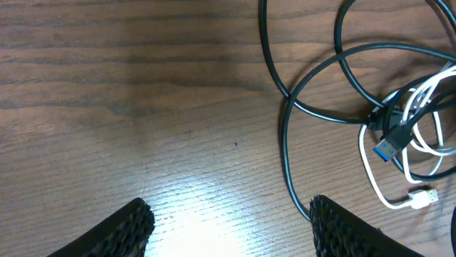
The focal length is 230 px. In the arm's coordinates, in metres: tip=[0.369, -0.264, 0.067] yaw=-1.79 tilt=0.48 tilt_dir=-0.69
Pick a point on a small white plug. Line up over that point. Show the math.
Small white plug: at (423, 197)
Going straight down, the gripper lands at: (204, 173)
Error right in the image ≈ 0.200 m
Error up in the image ≈ -0.030 m
Image right, in the arm's axes = (cos(yaw), sin(yaw)) = (cos(-1.79), sin(-1.79)) = (-0.217, -0.976)
Image up, in the arm's axes = (-sin(yaw), cos(yaw)) = (0.976, -0.217)
Move = error right * image right + error up * image up = 0.200 * (-0.217, -0.976) + (-0.030) * (0.976, -0.217) = (-0.073, -0.189) m
Target = tip + move = (0.369, -0.264) + (-0.073, -0.189) = (0.296, -0.453) m
Distance to move = sqrt((-0.073)^2 + (-0.189)^2) = 0.203 m
Lined up to begin with (within 0.02 m)? 0.203 >= 0.02, so no
